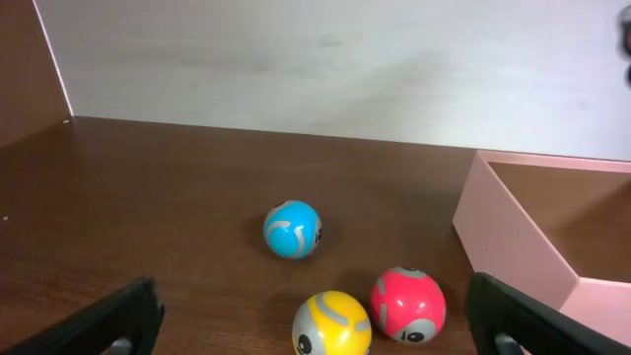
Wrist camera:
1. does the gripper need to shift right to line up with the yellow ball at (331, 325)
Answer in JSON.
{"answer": true}
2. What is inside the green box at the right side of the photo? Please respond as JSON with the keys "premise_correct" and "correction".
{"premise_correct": false, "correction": "The box at the right side is pale pink, not green, and nothing can be seen in the visible part of its interior."}
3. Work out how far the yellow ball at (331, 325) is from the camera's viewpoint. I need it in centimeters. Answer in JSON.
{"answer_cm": 22.1}
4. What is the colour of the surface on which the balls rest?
The surface is dark brown.
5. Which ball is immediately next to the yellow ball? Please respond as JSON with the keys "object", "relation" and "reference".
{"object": "pinkish-red ball", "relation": "next to", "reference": "yellow ball"}
